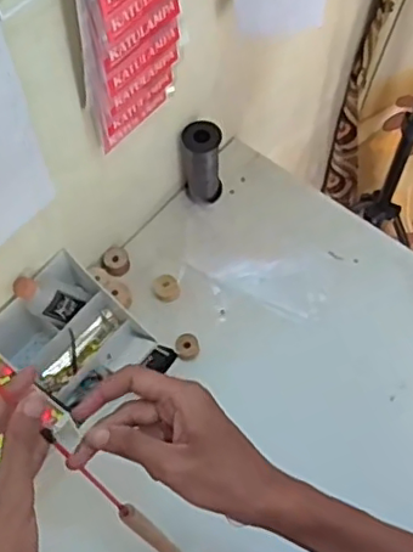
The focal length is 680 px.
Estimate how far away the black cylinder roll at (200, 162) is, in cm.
90.8
